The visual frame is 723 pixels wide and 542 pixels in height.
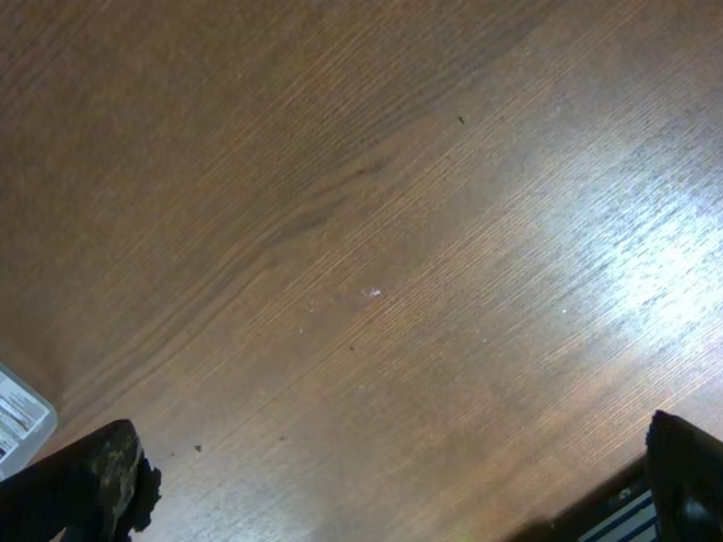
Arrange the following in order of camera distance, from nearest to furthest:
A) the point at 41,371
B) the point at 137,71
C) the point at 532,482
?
the point at 137,71 < the point at 41,371 < the point at 532,482

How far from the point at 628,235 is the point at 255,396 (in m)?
0.28

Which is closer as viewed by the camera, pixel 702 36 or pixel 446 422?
pixel 702 36

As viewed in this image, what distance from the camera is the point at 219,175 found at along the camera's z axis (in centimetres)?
30.3

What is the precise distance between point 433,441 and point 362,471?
5.9 centimetres

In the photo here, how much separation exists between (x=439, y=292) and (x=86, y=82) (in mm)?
250

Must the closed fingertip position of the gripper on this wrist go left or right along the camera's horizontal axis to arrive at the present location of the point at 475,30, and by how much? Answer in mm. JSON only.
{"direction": "right", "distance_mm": 64}

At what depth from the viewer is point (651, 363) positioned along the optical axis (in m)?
0.35

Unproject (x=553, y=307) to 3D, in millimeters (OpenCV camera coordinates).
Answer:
(134, 26, 338)

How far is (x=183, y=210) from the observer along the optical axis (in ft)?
1.01

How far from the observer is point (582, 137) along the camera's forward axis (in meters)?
0.30

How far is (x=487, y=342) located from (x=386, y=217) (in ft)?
0.38

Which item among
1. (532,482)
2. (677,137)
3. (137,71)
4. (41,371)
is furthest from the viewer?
(532,482)

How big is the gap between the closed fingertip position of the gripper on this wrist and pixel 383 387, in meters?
0.26

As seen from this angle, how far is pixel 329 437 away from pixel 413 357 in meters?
0.09

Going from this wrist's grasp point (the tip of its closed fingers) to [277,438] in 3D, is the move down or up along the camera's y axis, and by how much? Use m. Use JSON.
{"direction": "down", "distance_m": 0.090}

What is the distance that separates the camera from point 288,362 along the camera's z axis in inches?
13.54

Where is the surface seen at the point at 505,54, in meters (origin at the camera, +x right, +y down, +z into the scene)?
(0.086, -0.128, 0.286)

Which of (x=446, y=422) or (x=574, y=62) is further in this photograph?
(x=446, y=422)

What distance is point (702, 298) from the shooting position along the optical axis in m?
0.34

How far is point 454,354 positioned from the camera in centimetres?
34.6

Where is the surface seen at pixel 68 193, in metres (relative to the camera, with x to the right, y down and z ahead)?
(-0.180, -0.048, 0.304)

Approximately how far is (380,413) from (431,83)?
22.9 cm

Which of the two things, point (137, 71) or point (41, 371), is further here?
point (41, 371)

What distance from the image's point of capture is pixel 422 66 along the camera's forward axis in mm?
287

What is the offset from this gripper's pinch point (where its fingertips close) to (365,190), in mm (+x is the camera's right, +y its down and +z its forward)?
(0, -85, 214)

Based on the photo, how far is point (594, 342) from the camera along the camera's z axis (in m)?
0.35
